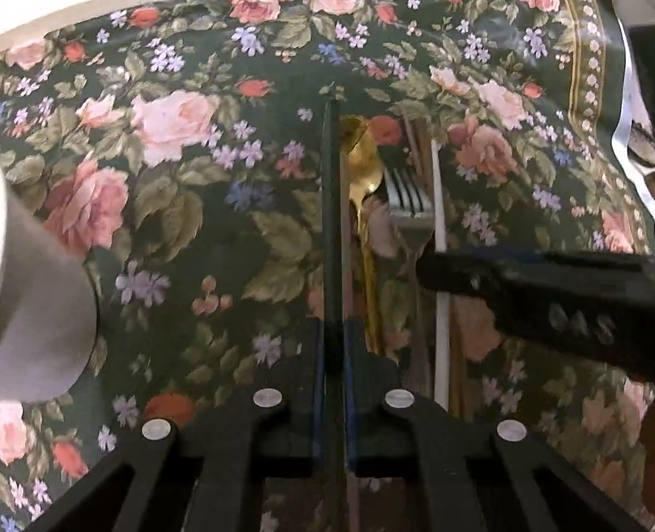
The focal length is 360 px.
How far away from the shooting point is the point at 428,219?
19.9cm

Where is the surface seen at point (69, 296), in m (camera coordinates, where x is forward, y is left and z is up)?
(0.121, 0.106, -0.015)

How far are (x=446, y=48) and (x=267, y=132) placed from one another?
0.633 ft

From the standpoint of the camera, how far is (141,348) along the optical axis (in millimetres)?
150

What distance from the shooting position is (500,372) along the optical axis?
7.03 inches

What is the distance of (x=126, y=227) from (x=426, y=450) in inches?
6.66

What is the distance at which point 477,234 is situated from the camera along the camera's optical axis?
20.2 centimetres

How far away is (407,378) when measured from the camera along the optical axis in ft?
0.562

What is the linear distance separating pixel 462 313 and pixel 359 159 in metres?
0.103

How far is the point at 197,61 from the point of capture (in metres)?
0.208

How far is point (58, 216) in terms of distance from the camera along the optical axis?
0.158 meters

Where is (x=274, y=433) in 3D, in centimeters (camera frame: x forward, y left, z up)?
(7.6, 1.2, -3.8)

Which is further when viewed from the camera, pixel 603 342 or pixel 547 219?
pixel 547 219

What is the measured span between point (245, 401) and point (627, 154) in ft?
1.473

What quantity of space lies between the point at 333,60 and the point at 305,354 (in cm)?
21.9

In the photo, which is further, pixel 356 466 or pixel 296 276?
pixel 296 276

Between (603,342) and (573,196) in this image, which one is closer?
(603,342)

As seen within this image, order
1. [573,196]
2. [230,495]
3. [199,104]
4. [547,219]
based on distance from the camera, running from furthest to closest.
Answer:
[573,196] > [547,219] > [199,104] > [230,495]

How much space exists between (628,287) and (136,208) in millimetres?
206

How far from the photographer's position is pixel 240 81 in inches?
8.26

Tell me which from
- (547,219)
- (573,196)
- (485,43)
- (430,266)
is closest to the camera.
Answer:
(430,266)

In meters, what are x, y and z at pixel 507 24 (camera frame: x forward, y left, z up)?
(0.243, -0.164, 0.216)

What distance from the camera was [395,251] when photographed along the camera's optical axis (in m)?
0.192
